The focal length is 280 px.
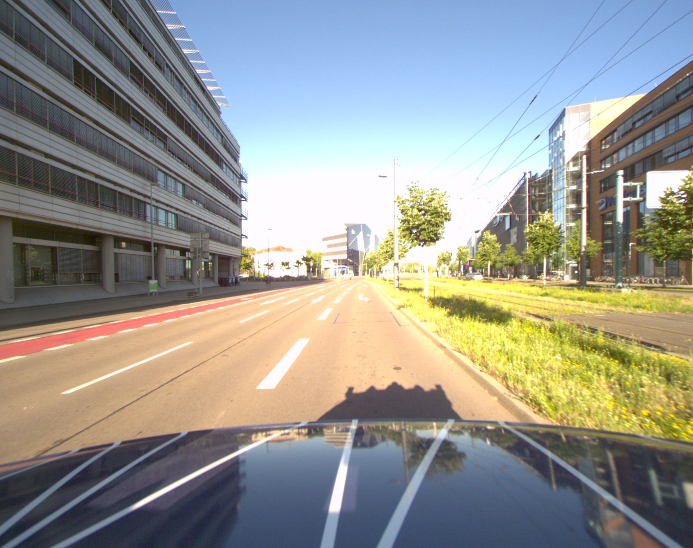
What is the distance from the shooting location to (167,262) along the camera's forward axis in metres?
27.1

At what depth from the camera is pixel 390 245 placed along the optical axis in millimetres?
23508

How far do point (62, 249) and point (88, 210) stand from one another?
8.48 feet

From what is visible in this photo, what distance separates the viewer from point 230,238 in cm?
4067

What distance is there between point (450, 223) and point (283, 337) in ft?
29.6

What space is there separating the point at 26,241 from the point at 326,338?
17.5 m

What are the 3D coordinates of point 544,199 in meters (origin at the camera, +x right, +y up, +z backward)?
(43.05, 16.19, -60.32)

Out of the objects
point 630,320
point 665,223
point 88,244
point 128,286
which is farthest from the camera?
point 128,286

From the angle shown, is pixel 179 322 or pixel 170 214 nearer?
pixel 179 322

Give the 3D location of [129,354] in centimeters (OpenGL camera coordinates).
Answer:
(-493, -184, -663)

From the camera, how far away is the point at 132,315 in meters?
14.1

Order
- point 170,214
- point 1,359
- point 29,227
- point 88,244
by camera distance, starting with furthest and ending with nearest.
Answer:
point 170,214
point 88,244
point 29,227
point 1,359

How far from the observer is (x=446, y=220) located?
40.6 ft

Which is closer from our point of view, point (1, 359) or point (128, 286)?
point (1, 359)

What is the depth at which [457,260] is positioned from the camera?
45.7 metres

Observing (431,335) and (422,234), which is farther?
(422,234)

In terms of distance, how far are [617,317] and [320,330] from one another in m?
10.7

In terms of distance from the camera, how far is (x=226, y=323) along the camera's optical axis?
10534 mm

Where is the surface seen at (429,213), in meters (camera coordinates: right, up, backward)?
(3.57, 2.54, -11.99)

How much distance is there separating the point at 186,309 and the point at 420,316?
515 inches

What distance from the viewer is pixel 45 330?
1038 centimetres

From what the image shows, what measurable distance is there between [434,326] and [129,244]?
2428 cm

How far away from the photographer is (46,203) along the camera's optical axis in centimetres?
1479
